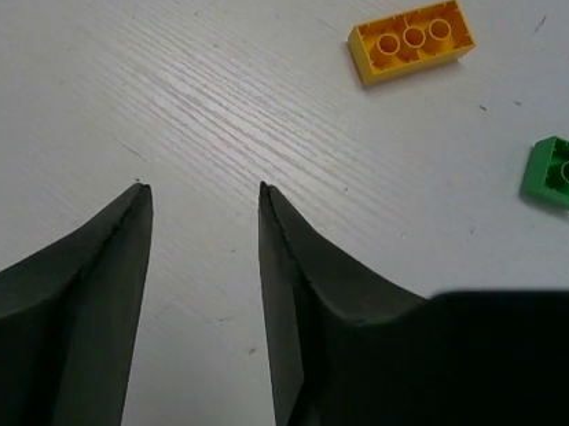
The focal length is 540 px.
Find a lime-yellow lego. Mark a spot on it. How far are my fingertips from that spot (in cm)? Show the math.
Where the fingertips would meet: at (204, 197), depth ≈ 14.9 cm
Lime-yellow lego: at (414, 40), depth ≈ 31.7 cm
Forward = object depth − fingertip depth = 31.7 − 14.9 = 16.8 cm
Right of the fingertips ≈ 11.7 cm
Down from the fingertips ≈ -7.4 cm
Distance = √(forward² + right² + down²) = √(16.8² + 11.7² + (-7.4)²) = 21.8 cm
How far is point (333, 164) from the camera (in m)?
0.313
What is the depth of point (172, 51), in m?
0.326
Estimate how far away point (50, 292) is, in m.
0.077
